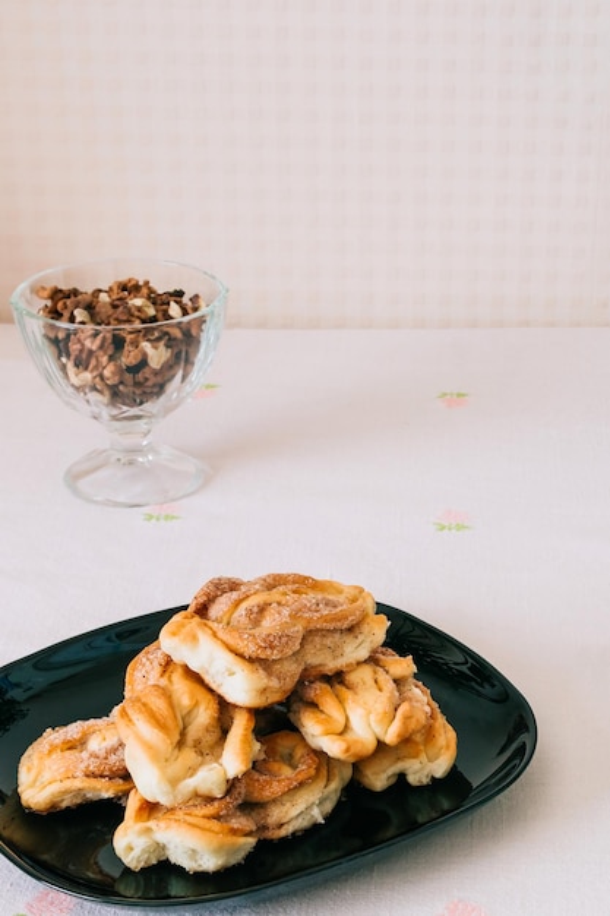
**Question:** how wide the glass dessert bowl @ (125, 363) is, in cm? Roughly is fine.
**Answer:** Roughly 8 cm.

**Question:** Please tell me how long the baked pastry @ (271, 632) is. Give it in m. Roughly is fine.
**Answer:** About 0.08 m.

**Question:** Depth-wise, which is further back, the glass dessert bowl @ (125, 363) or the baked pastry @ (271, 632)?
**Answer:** The more distant is the glass dessert bowl.

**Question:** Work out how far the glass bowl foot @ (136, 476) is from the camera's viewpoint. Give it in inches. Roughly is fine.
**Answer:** Estimated at 38 in.

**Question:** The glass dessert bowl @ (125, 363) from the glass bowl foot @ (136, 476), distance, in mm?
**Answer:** Roughly 64 mm in a straight line.

